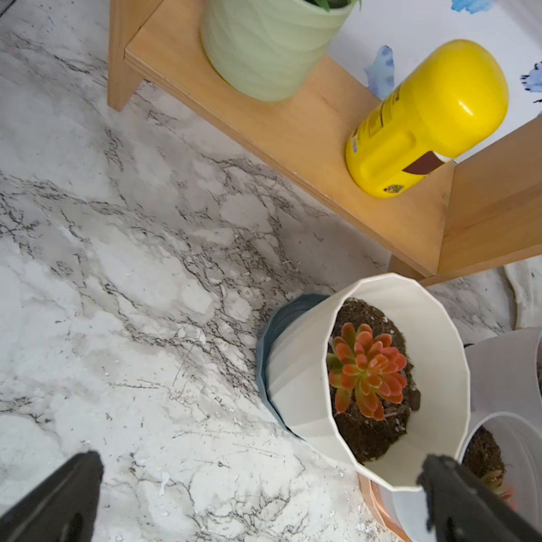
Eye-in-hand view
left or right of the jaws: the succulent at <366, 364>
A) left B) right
B
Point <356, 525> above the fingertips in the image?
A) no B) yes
A
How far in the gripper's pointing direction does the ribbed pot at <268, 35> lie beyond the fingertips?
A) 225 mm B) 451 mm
A
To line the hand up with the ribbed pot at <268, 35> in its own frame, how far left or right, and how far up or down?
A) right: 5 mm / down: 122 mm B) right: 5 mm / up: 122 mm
B
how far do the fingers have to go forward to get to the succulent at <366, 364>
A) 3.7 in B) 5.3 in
B
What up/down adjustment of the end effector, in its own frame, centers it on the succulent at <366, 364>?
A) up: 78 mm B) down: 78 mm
B
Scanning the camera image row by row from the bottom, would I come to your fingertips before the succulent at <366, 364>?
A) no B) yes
B
